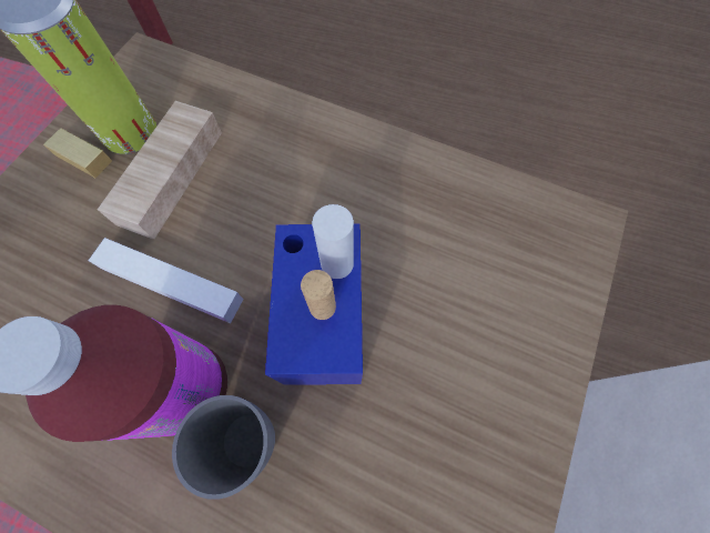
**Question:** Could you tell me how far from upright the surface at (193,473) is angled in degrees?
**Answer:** about 4 deg

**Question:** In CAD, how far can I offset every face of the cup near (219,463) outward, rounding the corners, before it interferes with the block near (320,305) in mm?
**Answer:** about 18 millimetres

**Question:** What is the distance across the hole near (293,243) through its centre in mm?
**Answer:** about 14 millimetres

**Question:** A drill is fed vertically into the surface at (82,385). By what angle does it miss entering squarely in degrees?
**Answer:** about 56 deg

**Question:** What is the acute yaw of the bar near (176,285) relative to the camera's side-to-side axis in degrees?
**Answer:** about 22 deg

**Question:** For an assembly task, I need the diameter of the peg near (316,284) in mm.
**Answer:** about 17 millimetres

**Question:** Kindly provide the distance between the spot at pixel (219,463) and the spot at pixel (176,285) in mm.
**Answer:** about 136 millimetres

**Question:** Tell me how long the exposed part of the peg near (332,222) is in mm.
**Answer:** about 58 millimetres

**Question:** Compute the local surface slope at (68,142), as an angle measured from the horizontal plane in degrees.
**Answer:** about 0 deg

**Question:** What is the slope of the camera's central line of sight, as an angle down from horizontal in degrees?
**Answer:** about 68 deg

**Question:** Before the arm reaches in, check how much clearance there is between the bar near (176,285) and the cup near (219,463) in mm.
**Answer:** about 67 millimetres

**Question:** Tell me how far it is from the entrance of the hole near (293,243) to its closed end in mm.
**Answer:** about 26 millimetres

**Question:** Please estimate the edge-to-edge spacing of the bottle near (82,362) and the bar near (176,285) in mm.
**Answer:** about 24 millimetres

